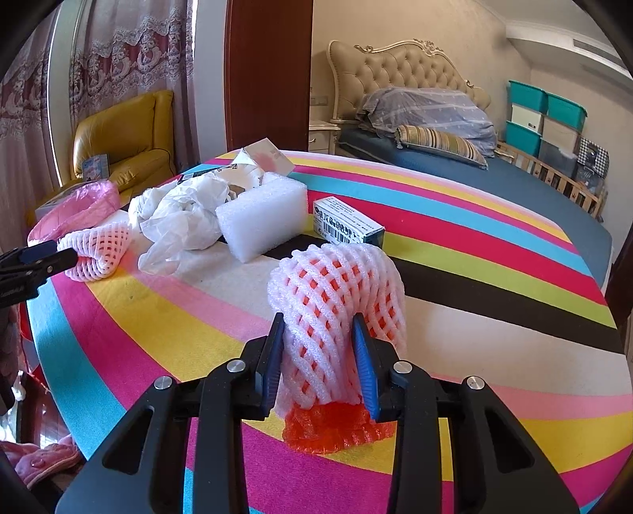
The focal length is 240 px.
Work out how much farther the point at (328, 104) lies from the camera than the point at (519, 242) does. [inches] 56.9 inches.
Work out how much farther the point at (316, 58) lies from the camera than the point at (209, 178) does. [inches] 48.4 inches.
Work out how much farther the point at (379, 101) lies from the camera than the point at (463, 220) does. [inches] 43.1 inches.
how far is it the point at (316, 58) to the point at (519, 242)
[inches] 78.1 inches.
